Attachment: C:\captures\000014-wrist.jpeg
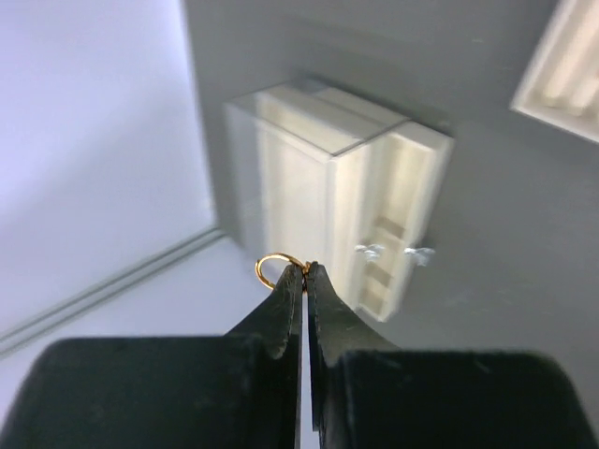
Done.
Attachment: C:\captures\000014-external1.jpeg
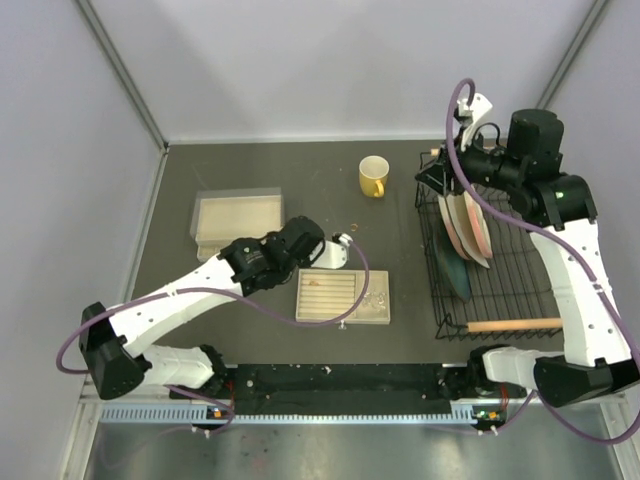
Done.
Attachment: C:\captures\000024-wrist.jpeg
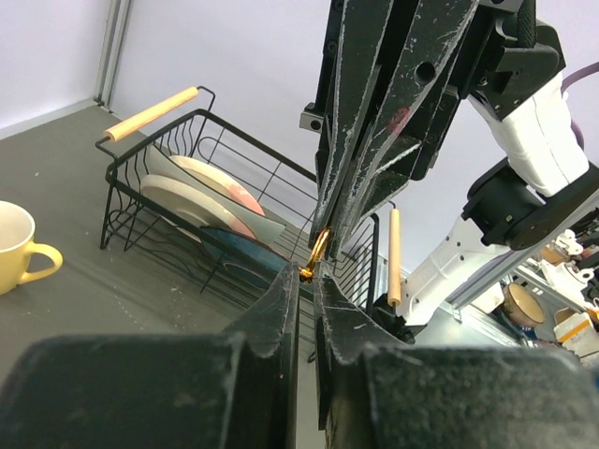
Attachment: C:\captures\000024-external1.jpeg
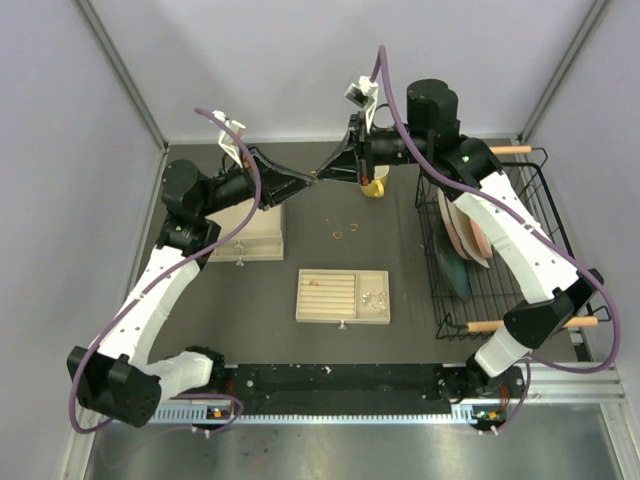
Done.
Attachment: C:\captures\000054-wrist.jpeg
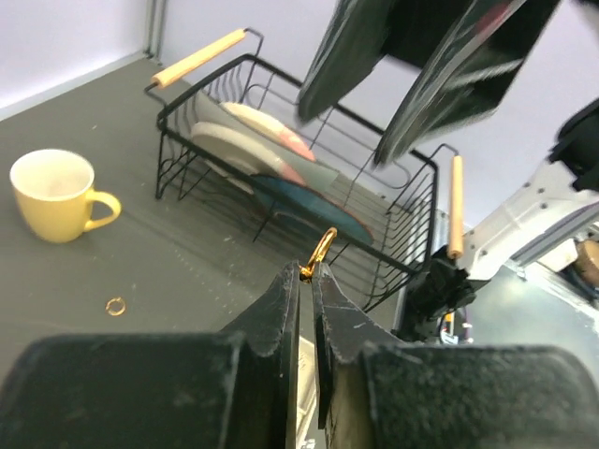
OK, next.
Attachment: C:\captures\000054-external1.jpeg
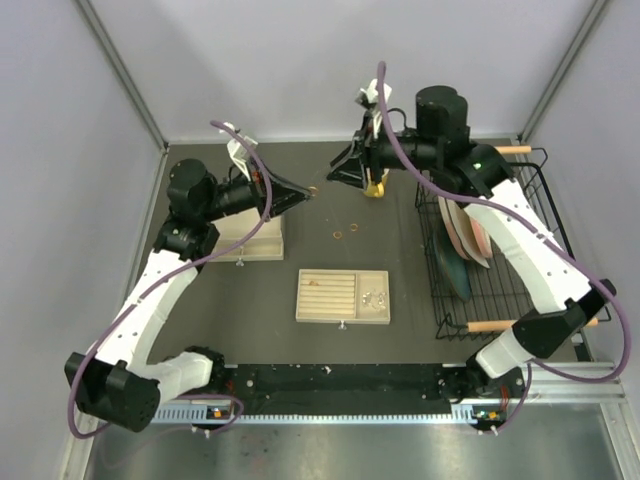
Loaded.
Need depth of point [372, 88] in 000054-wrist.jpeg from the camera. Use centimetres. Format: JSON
{"value_cm": 76.5}
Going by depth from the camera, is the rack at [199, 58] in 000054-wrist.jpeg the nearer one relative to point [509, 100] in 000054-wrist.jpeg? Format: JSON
{"value": true}
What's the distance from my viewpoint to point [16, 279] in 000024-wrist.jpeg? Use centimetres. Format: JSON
{"value_cm": 44.7}
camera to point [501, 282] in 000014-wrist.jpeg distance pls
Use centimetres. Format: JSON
{"value_cm": 31.8}
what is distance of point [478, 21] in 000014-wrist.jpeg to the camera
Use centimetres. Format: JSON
{"value_cm": 24.0}
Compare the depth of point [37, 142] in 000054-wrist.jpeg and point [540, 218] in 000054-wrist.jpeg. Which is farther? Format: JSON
{"value": "point [37, 142] in 000054-wrist.jpeg"}
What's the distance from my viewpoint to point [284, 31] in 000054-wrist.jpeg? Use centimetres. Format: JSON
{"value_cm": 75.7}
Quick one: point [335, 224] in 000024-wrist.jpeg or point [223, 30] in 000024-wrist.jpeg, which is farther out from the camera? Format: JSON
{"value": "point [223, 30] in 000024-wrist.jpeg"}
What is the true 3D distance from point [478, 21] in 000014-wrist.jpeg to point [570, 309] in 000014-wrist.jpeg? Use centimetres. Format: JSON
{"value_cm": 22.5}
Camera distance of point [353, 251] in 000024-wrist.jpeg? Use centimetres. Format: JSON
{"value_cm": 93.8}
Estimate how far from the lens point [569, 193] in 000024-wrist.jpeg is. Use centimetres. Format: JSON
{"value_cm": 40.2}
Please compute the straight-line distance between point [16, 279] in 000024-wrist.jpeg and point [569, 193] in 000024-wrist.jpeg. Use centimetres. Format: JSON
{"value_cm": 66.0}
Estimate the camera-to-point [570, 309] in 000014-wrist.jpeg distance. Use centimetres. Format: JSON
{"value_cm": 28.1}
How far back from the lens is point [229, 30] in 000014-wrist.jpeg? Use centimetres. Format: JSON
{"value_cm": 44.7}
